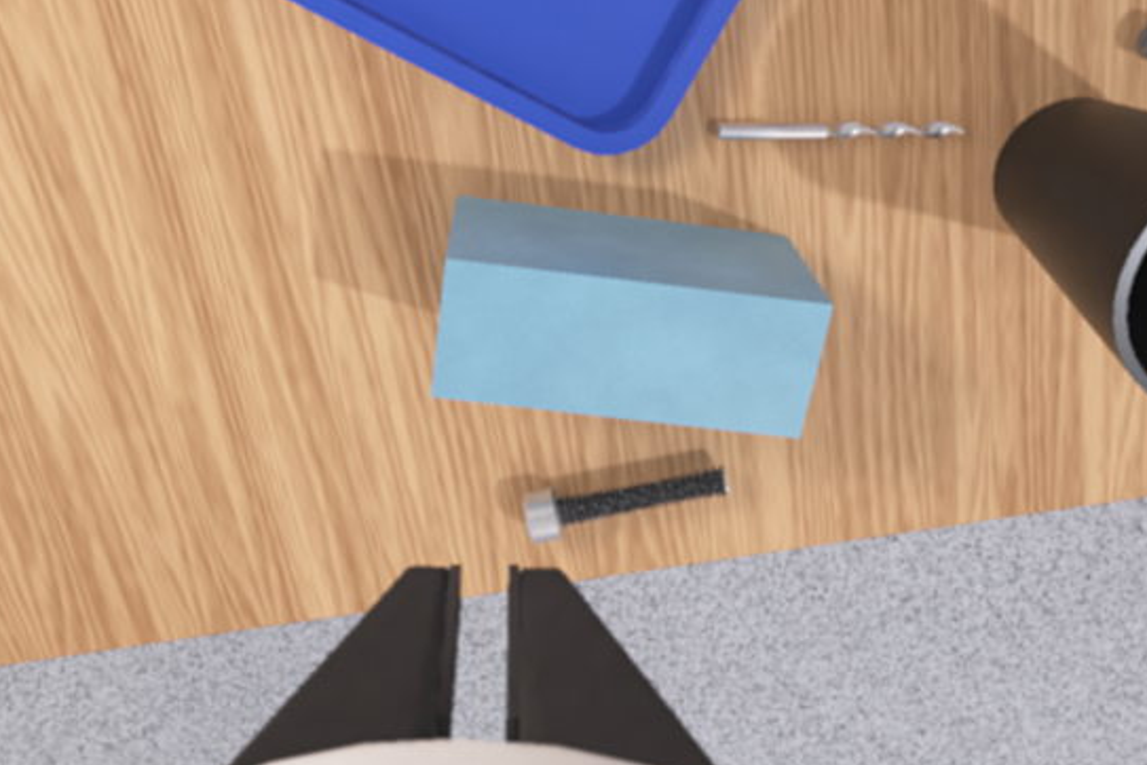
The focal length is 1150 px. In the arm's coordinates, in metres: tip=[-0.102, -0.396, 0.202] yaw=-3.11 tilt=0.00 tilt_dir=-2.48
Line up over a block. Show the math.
Block: at (628, 318)
Where the gripper would land: (502, 169)
Offset right in the picture ≈ 0.036 m
Offset up in the picture ≈ -0.025 m
Picture right, in the arm's axes = (cos(yaw), sin(yaw)) = (cos(-3.11), sin(-3.11)) = (-1.000, -0.032)
Picture up, in the arm's axes = (-sin(yaw), cos(yaw)) = (0.032, -1.000)
Move = offset right × picture right + offset up × picture up = 0.036 × (-1.000, -0.032) + (-0.025) × (0.032, -1.000) = (-0.037, 0.024) m
New position = tip + move = (-0.102, -0.396) + (-0.037, 0.024) = (-0.139, -0.372) m
Distance to move = √((-0.037)² + 0.024²) = 0.044 m
Lined up before the move (within 0.02 m)? 0.044 ≥ 0.02, so no
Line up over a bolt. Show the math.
Bolt: at (613, 504)
Where the gripper would land: (502, 169)
Offset right in the picture ≈ 0.040 m
Offset up in the picture ≈ -0.116 m
Picture right, in the arm's axes = (cos(yaw), sin(yaw)) = (cos(-3.11), sin(-3.11)) = (-1.000, -0.032)
Picture up, in the arm's axes = (-sin(yaw), cos(yaw)) = (0.032, -1.000)
Move = offset right × picture right + offset up × picture up = 0.040 × (-1.000, -0.032) + (-0.116) × (0.032, -1.000) = (-0.044, 0.115) m
New position = tip + move = (-0.102, -0.396) + (-0.044, 0.115) = (-0.146, -0.281) m
Distance to move = √((-0.044)² + 0.115²) = 0.123 m
Lined up before the move (within 0.02 m)? 0.123 ≥ 0.02, so no
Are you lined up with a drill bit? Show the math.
Drill bit: at (835, 129)
Where the gripper would land: (502, 169)
Offset right in the picture ≈ 0.104 m
Offset up in the picture ≈ 0.017 m
Picture right, in the arm's axes = (cos(yaw), sin(yaw)) = (cos(-3.11), sin(-3.11)) = (-1.000, -0.032)
Picture up, in the arm's axes = (-sin(yaw), cos(yaw)) = (0.032, -1.000)
Move = offset right × picture right + offset up × picture up = 0.104 × (-1.000, -0.032) + 0.017 × (0.032, -1.000) = (-0.103, -0.020) m
New position = tip + move = (-0.102, -0.396) + (-0.103, -0.020) = (-0.205, -0.416) m
Distance to move = √((-0.103)² + (-0.020)²) = 0.105 m
Lined up (within 0.02 m)? 0.105 ≥ 0.02, so no
